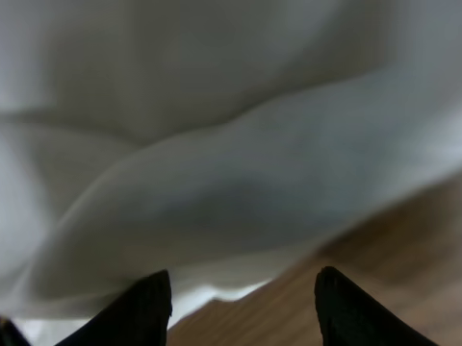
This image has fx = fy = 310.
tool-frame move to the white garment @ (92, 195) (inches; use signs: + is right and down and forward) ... [-2.5, -0.2, 1.7]
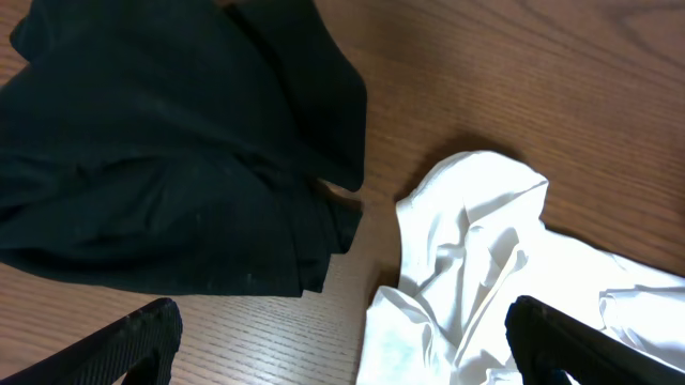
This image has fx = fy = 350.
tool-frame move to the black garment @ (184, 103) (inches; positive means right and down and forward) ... [-4.5, -0.8, 7.0]
